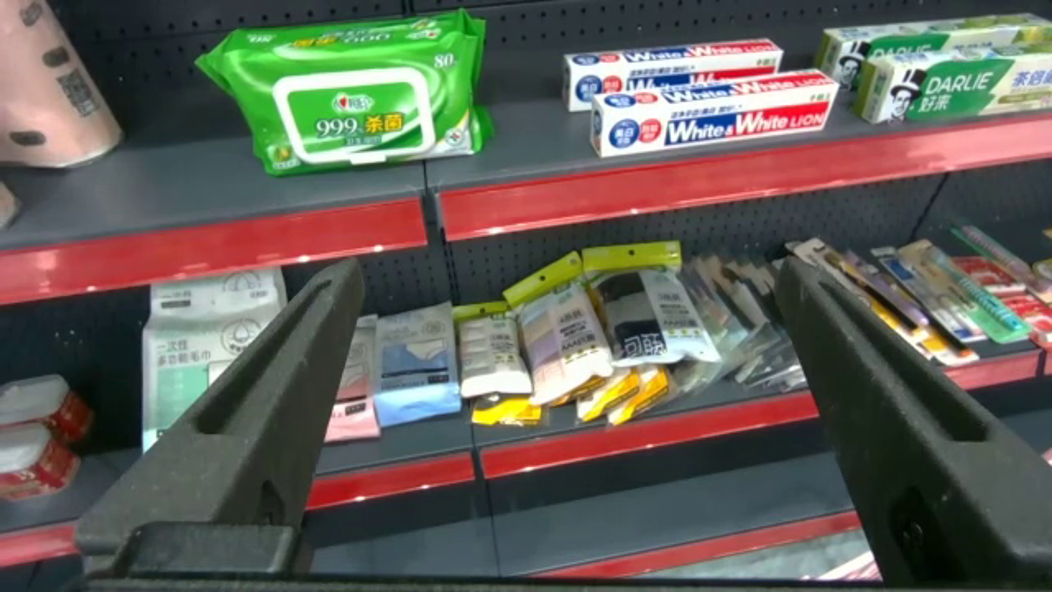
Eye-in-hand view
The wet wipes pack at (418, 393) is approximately 4.3 inches in width.
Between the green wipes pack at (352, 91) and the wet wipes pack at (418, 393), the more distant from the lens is the wet wipes pack.
